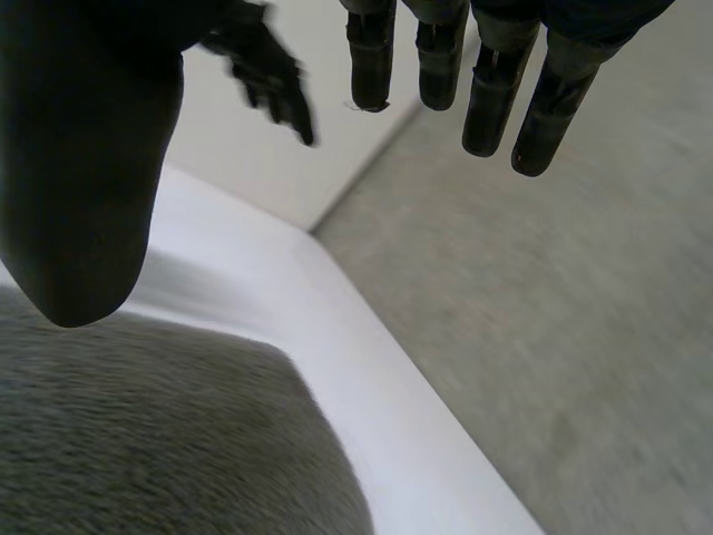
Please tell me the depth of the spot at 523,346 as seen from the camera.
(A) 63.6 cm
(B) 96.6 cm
(A)
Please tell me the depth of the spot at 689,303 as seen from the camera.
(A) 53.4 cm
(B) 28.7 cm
(A)
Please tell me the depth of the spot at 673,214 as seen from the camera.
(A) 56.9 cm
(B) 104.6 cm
(A)
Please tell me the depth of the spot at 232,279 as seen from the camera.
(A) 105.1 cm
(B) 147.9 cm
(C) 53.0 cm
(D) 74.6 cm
(C)
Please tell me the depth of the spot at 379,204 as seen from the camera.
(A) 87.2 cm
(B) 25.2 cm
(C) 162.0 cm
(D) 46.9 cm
(A)
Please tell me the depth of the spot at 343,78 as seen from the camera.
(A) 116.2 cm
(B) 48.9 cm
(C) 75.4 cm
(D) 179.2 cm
(C)
